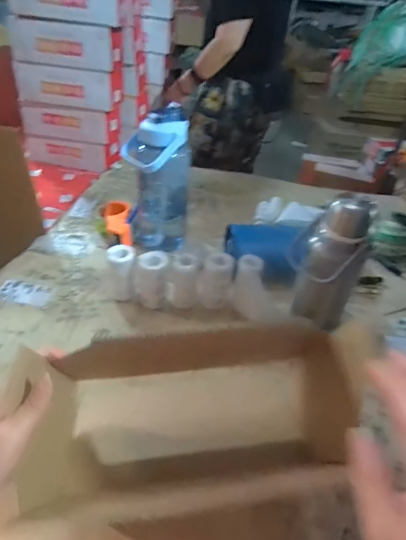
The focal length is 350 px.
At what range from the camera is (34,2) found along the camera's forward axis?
100.7 centimetres

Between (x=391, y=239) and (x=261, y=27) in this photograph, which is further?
(x=261, y=27)

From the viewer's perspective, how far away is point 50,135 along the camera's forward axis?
1.234 m

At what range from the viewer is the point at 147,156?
26.90 inches

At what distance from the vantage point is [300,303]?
63.9 centimetres

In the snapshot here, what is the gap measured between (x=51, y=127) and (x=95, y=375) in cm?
106.5

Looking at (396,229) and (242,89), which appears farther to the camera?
(242,89)

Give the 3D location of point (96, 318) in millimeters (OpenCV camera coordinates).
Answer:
(-188, 87, 617)

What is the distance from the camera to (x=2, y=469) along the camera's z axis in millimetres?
260

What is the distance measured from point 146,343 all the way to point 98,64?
38.06 inches

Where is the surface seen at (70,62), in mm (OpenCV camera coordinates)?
(-413, -647, 1084)

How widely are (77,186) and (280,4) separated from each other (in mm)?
978

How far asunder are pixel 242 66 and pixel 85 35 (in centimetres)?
60.3

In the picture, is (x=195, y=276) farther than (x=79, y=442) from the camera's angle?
Yes

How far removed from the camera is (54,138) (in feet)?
4.077

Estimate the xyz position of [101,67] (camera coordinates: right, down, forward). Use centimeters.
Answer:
(-31.5, -62.9, 108.2)

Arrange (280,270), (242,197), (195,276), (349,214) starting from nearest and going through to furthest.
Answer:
(349,214) < (195,276) < (280,270) < (242,197)

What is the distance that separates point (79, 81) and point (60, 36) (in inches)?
4.87

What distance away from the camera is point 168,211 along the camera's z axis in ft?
2.515

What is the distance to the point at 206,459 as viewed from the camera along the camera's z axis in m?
0.396

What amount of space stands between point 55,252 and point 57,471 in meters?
0.474

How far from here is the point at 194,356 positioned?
21.27 inches

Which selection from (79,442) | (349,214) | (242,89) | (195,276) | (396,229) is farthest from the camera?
(242,89)
